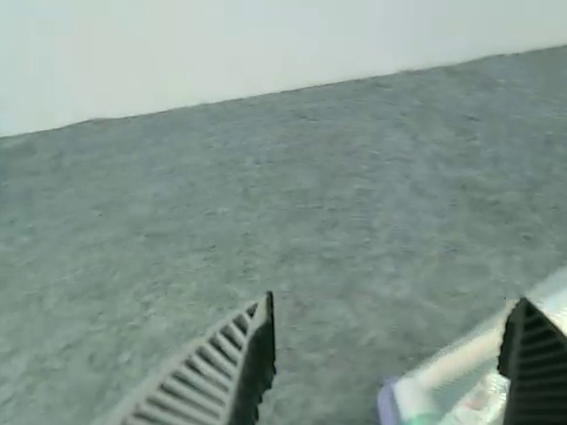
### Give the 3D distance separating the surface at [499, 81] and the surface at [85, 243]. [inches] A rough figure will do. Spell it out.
sixteen inches

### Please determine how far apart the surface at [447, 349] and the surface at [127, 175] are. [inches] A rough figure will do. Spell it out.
twelve inches

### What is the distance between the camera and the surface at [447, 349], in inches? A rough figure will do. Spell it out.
thirteen inches

